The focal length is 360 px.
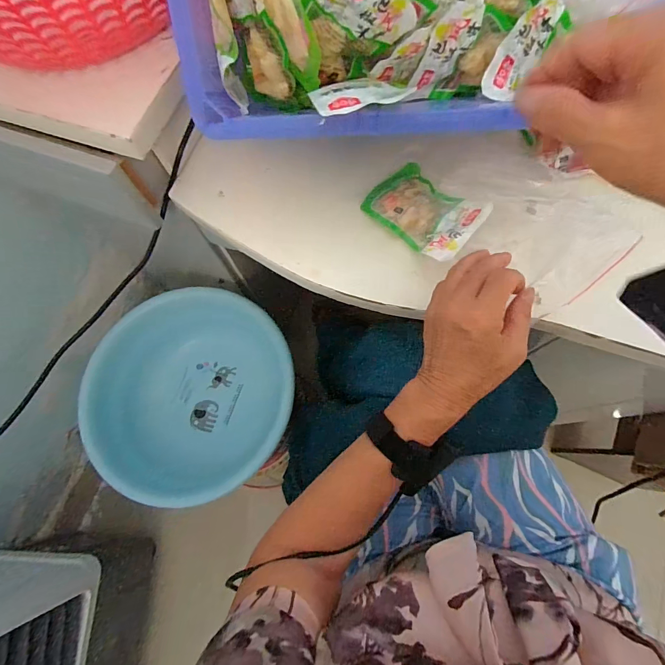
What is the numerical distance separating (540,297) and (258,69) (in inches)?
14.01

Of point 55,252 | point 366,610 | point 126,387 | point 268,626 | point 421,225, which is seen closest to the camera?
point 268,626

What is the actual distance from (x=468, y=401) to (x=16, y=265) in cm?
63.3

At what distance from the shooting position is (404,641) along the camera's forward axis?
0.26 metres

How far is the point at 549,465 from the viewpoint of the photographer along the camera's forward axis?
1.397ft

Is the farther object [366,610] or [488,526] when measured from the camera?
[488,526]

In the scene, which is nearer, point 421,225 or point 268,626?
point 268,626

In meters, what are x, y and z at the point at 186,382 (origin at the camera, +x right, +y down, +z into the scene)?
(-0.298, 0.103, 0.746)

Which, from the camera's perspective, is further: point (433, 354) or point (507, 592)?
point (433, 354)

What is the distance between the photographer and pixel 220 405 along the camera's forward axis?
732mm

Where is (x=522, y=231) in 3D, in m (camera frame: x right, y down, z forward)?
(0.183, -0.097, 0.350)

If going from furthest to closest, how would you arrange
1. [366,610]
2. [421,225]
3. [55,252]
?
[55,252], [421,225], [366,610]

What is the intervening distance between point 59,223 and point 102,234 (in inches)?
4.67

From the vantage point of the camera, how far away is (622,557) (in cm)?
39.1

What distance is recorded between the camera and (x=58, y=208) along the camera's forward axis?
0.61m

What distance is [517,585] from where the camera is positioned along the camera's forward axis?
25.5cm

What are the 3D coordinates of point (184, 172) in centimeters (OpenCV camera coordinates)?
(-17.8, -19.3, 44.0)

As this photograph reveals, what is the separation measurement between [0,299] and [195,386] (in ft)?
1.11

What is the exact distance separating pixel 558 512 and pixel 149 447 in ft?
2.06

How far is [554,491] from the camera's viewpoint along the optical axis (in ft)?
1.36

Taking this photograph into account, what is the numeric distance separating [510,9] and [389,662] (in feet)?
1.74

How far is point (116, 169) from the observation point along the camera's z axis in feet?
1.23

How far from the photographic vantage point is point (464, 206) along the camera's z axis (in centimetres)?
39.0
